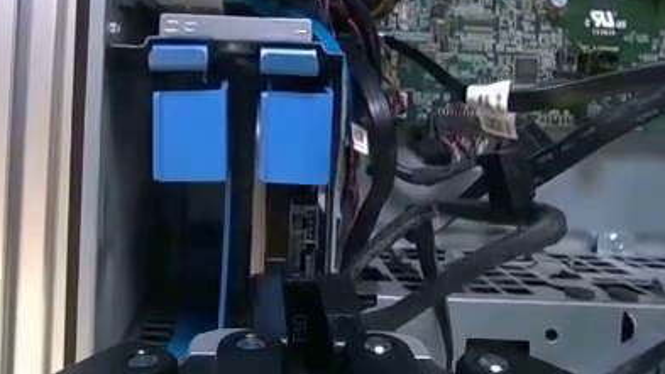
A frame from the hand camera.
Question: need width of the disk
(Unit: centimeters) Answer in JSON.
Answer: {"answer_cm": 2.1}

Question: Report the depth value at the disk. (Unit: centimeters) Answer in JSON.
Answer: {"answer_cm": 19.2}

